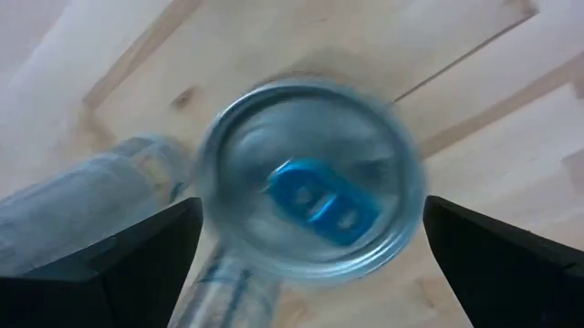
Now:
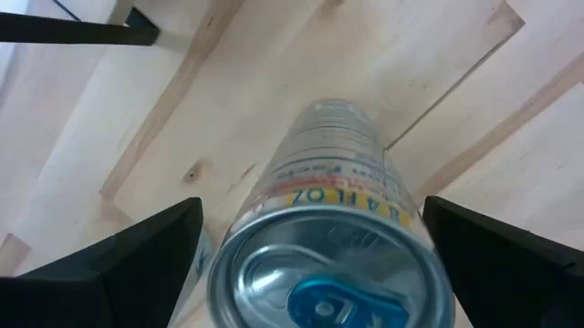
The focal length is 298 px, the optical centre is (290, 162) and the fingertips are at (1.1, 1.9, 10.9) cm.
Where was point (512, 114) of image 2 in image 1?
[499, 102]
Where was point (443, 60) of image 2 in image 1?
[453, 33]
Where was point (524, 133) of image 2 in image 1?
[504, 122]
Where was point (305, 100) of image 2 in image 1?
[311, 46]
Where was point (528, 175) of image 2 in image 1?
[501, 162]
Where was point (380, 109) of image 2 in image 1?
[383, 69]
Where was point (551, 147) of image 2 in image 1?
[527, 140]
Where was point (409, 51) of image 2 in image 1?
[418, 21]
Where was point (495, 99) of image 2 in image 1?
[490, 83]
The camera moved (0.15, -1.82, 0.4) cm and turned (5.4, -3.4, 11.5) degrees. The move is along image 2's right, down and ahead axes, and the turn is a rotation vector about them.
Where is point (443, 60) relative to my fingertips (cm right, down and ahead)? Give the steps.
In image 1: (453, 33)
Lens distortion: small
Corrected for the turn = (453, 33) rotated by (-5.4, 3.4, -11.5) degrees = (443, 31)
Shift in y = 31 - 60 = -29 px
Pixels from centre = 31 - 162 = -131 px
Depth = (focal length × move down - pixels from centre × move ahead) / shift = (298 × (-1.82) - (-131) × 0.4) / (-29) = (-542.36 - (-52.4)) / (-29) = -489.96 / (-29) = 16.9 cm
Right of the camera ≈ 8.8 cm
Down from the camera ≈ -5.9 cm
From the fingertips = (right, down, depth) - fingertips = (8.8, -5.9, 16.9) - (1.1, 1.9, 10.9) = (7.7, -7.8, 6.0) cm
Between the fingers? no
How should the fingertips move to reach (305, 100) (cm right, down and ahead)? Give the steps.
In image 1: (311, 46)
Lens distortion: small
Corrected for the turn = (311, 46) rotated by (-5.4, 3.4, -11.5) degrees = (308, 73)
Shift in y = 73 - 100 = -27 px
Pixels from centre = 73 - 162 = -89 px
Depth = (focal length × move down - pixels from centre × move ahead) / shift = (298 × (-1.82) - (-89) × 0.4) / (-27) = (-542.36 - (-35.6)) / (-27) = -506.76 / (-27) = 18.8 cm
Right of the camera = (x - centre x) × depth / focal length = (305 - 290) × 18.8 / 298 = 0.9 cm
Down from the camera = (y - centre y) × depth / focal length = (100 - 162) × 18.8 / 298 = -3.9 cm
From the fingertips = (right, down, depth) - fingertips = (0.9, -3.9, 18.8) - (1.1, 1.9, 10.9) = (-0.2, -5.8, 7.9) cm
Between the fingers? no
